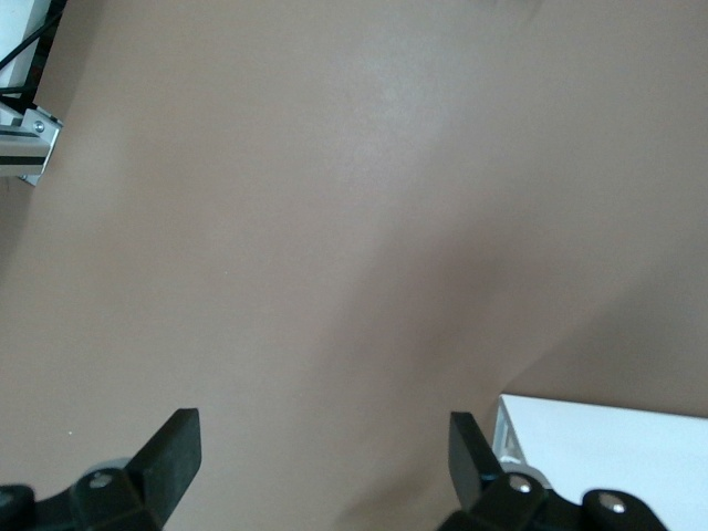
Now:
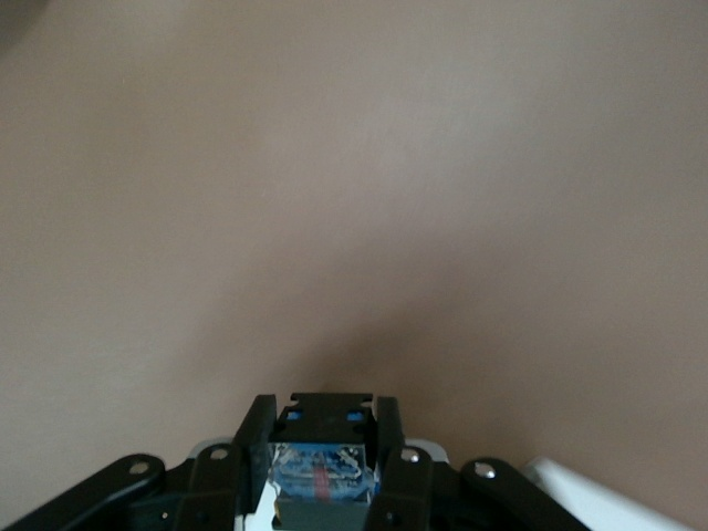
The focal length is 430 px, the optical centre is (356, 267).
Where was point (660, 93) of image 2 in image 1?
[482, 92]
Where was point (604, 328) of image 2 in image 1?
[513, 282]
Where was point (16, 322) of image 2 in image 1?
[100, 422]
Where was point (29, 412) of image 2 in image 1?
hidden
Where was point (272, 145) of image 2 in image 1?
[219, 238]
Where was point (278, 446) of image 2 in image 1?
moved
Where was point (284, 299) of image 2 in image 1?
[272, 343]
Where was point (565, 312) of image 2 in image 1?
[479, 281]
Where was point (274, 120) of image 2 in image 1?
[213, 219]
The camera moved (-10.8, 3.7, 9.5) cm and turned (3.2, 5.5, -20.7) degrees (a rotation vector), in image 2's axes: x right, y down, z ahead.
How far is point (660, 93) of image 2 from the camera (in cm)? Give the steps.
Same point in image 1: (482, 92)
Lens distortion: small
With the camera's turn undone = (482, 92) rotated by (-3.2, -5.5, 20.7) degrees = (484, 169)
Parallax in x = 484 − 660 = -176 px
Pixels from centre = 484 − 356 = 128 px
Depth = (focal length × move right − pixels from centre × move ahead) ÷ parallax = (430 × (-10.8) − 128 × 9.5) ÷ (-176) = (-4644 − 1216) ÷ (-176) = -5860 ÷ (-176) = 33.3 cm
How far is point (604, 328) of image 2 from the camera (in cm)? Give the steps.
Same point in image 1: (513, 282)
Lens distortion: small
With the camera's turn undone = (513, 282) rotated by (-3.2, -5.5, 20.7) degrees = (450, 351)
Parallax in x = 450 − 604 = -154 px
Pixels from centre = 450 − 356 = 94 px
Depth = (focal length × move right − pixels from centre × move ahead) ÷ parallax = (430 × (-10.8) − 94 × 9.5) ÷ (-154) = (-4644 − 893) ÷ (-154) = -5537 ÷ (-154) = 36.0 cm
